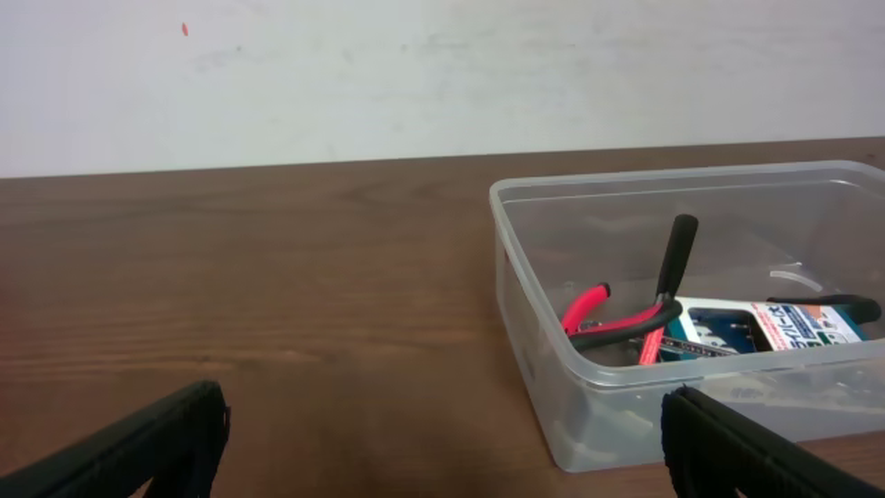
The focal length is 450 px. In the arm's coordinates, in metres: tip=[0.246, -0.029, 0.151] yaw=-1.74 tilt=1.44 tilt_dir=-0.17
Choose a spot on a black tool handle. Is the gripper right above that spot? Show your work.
Black tool handle: at (683, 230)
Going straight down, the gripper lands: below the image
Error right in the image ~ 0.181 m
Error up in the image ~ 0.231 m
Image right, in the arm's axes = (cos(yaw), sin(yaw)) = (cos(-1.74), sin(-1.74)) = (-0.168, -0.986)
Image up, in the arm's axes = (-sin(yaw), cos(yaw)) = (0.986, -0.168)
Move = error right * image right + error up * image up = 0.181 * (-0.168, -0.986) + 0.231 * (0.986, -0.168) = (0.197, -0.217) m
New position = tip + move = (0.246, -0.029) + (0.197, -0.217) = (0.443, -0.246) m
Distance to move = sqrt(0.197**2 + (-0.217)**2) = 0.293 m
Lined up (within 0.02 m)? 0.293 >= 0.02, so no
